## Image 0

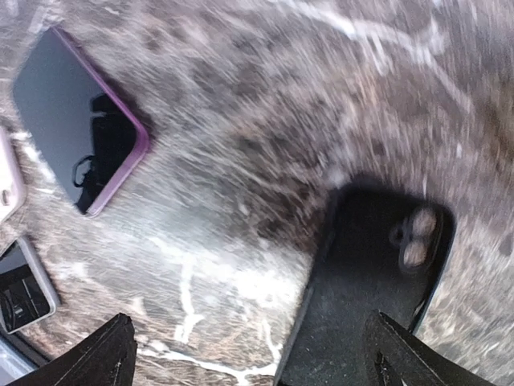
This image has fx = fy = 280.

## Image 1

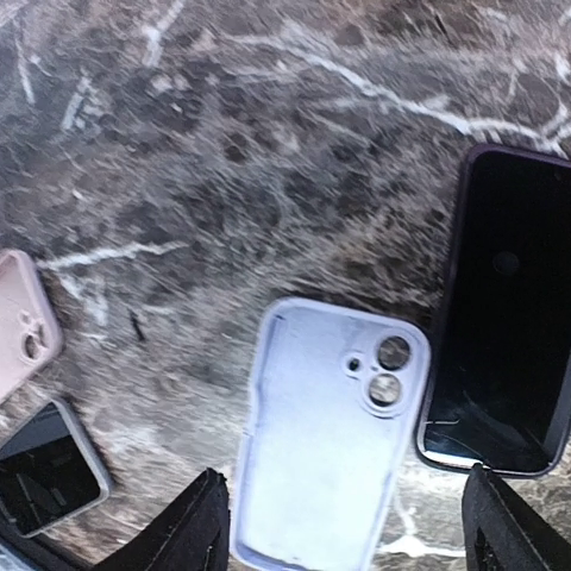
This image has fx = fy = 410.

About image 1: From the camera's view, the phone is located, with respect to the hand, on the right.
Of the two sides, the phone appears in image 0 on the left.
